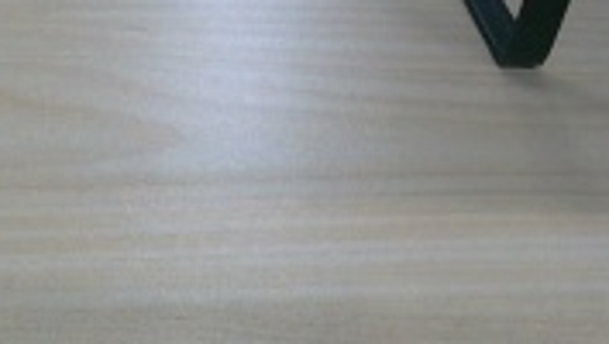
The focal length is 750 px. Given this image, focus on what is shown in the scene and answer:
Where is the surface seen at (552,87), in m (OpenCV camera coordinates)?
(0.079, -0.027, 0.245)

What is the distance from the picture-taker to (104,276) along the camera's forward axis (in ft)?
0.54

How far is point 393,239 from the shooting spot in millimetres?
186

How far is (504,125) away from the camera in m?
0.23

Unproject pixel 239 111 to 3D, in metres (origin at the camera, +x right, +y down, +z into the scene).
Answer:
(-0.019, -0.018, 0.215)

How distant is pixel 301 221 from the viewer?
0.610ft

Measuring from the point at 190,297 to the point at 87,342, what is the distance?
0.02 meters

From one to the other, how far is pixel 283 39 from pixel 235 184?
73 mm

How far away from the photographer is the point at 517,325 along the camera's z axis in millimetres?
171

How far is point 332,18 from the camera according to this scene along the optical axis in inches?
10.25

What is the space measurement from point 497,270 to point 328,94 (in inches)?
2.93

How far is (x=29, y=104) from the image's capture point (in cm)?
20.5

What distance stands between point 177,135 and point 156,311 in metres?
0.06

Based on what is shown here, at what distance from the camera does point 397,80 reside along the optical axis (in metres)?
0.24

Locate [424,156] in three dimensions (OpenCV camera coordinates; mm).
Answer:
(33, -5, 210)

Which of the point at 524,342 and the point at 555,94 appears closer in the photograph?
the point at 524,342

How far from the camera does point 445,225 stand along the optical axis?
19.1 cm

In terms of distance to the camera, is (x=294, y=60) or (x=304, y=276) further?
(x=294, y=60)

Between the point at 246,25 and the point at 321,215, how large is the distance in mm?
90

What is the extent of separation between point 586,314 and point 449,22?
126 millimetres
